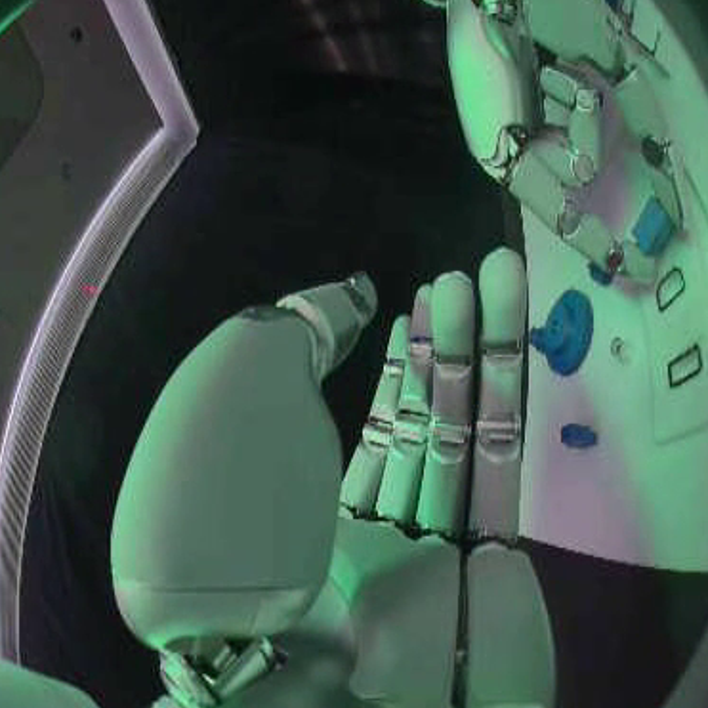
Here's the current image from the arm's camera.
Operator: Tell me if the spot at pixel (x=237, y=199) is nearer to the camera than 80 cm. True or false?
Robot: False
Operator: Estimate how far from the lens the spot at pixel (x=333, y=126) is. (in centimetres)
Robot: Approximately 116.6 cm
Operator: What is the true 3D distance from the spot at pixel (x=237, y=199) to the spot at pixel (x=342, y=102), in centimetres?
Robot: Approximately 79.5 cm
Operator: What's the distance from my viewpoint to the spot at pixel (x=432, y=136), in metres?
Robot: Approximately 1.143 m
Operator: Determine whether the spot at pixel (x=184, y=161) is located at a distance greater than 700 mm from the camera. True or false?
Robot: True
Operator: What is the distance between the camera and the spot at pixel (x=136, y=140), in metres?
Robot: Approximately 0.839 m
